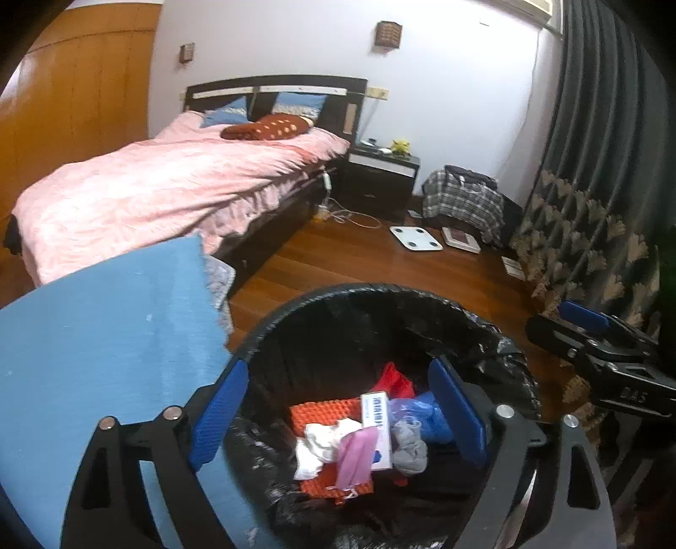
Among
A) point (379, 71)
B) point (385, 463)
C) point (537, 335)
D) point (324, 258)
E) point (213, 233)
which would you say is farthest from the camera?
point (379, 71)

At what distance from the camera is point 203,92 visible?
5.862ft

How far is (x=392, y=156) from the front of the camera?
155.2 cm

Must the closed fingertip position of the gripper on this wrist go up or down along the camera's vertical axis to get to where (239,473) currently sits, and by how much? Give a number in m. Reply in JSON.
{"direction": "down", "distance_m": 0.104}

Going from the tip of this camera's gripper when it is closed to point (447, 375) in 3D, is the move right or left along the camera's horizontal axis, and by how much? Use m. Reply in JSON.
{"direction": "right", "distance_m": 0.046}

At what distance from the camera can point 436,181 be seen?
163.1 cm

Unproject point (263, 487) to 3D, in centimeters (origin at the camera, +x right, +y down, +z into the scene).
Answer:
(-5.2, 13.8, 13.4)

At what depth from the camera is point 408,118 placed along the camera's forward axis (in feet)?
5.323

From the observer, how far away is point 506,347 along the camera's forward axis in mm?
272

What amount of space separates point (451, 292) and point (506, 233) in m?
0.954

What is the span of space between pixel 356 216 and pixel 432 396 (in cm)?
161.4

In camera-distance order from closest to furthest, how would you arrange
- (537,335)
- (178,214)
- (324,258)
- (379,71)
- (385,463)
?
1. (537,335)
2. (385,463)
3. (178,214)
4. (324,258)
5. (379,71)

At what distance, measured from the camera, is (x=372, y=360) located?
1.212ft

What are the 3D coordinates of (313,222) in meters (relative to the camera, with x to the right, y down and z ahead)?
(-0.155, -0.419, 1.617)

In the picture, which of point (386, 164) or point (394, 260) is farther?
point (386, 164)

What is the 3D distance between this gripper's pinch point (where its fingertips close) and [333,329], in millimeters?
205

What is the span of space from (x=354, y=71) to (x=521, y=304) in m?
2.053

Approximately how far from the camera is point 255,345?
24.7 cm

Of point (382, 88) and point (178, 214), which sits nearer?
point (178, 214)

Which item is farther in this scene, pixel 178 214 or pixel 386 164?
pixel 386 164

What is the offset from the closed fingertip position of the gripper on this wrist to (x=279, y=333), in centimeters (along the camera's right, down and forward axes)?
(-6.5, 1.6, 15.1)

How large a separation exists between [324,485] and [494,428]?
0.283m

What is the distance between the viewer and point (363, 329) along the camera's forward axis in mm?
357

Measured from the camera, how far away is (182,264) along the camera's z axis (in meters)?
0.362

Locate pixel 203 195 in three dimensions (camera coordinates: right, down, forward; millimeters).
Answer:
(-424, -292, 699)

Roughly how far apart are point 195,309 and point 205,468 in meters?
0.205

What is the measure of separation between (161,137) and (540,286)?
3.045m
